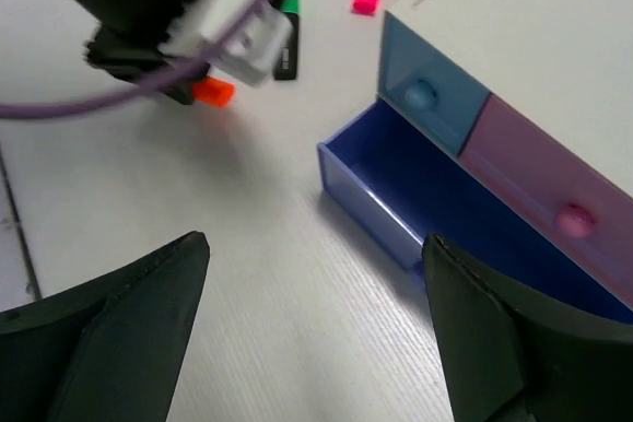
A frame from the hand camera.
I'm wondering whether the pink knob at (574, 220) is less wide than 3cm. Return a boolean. True
